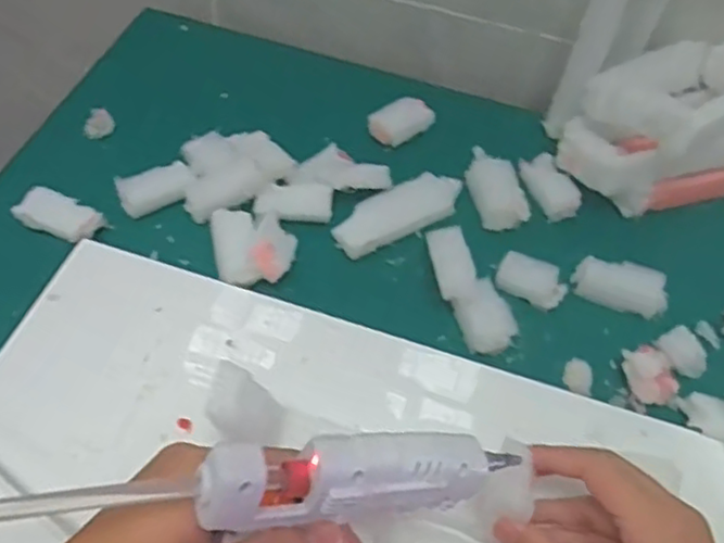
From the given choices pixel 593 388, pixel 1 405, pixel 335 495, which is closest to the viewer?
pixel 335 495

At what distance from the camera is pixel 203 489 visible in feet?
0.824

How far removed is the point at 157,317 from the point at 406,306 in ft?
0.542

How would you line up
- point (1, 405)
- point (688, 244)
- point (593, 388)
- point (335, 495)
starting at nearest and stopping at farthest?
point (335, 495)
point (1, 405)
point (593, 388)
point (688, 244)

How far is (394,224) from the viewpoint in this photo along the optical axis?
0.522 m

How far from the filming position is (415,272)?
0.504 metres

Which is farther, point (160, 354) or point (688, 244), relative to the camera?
point (688, 244)

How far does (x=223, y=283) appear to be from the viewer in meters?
0.471

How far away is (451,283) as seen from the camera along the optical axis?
47.2cm

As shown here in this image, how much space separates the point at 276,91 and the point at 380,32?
11.6 cm

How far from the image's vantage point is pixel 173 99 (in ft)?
1.929

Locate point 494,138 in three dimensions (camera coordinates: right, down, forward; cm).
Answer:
(11.0, -11.1, 59.6)

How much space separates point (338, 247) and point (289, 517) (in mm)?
266

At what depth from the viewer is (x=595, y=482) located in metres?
0.339

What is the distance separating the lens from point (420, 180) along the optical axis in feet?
1.798

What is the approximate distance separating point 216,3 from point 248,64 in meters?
0.092

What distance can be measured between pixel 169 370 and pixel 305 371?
0.270ft

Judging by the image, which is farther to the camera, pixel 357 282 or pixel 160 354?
pixel 357 282

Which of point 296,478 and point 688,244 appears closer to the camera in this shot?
point 296,478

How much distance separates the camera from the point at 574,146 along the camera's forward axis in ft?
1.785

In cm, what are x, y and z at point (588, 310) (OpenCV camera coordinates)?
(16.1, 2.7, 50.7)

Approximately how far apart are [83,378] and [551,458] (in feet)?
0.894

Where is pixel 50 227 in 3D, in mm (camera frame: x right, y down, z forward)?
(-214, -30, 491)
